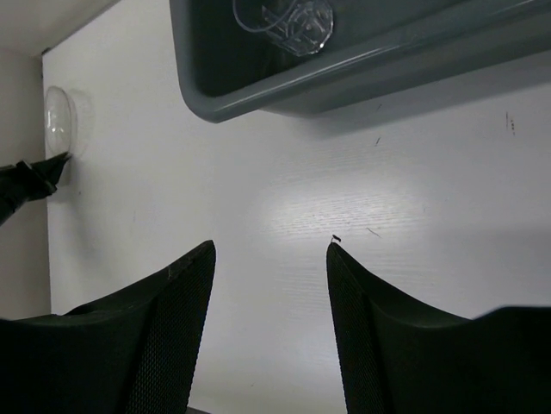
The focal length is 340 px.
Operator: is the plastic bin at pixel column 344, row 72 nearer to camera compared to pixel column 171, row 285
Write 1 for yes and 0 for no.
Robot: 0
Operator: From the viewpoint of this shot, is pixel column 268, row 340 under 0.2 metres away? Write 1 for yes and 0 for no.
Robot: 0
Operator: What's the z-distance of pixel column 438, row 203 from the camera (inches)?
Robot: 12.8 inches
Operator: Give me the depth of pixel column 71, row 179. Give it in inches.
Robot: 27.4 inches
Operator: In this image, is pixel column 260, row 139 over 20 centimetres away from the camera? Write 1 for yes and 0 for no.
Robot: 1
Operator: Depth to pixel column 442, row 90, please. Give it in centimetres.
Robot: 32.5 centimetres
